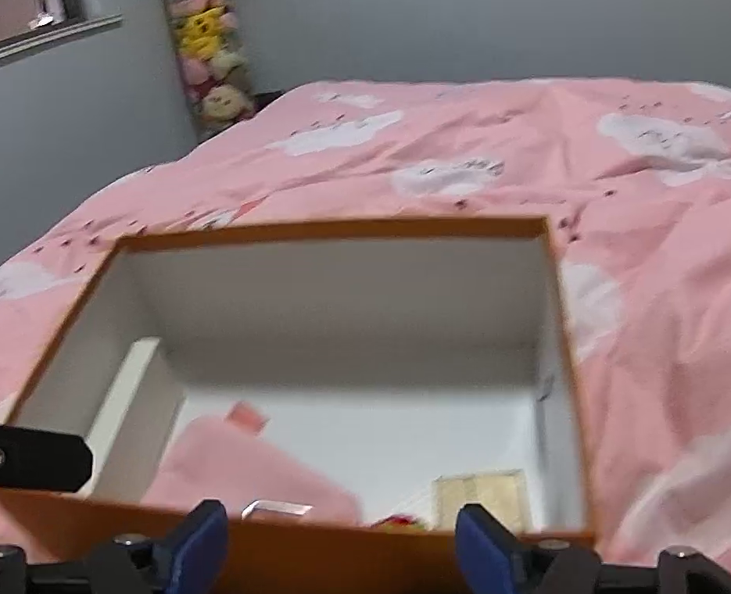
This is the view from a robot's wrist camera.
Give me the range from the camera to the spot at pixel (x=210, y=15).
about 2.04 m
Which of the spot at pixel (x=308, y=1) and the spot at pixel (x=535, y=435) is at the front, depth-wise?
the spot at pixel (x=535, y=435)
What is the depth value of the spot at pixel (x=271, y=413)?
about 0.40 m
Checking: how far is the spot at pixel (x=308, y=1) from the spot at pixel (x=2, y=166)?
about 1.28 m
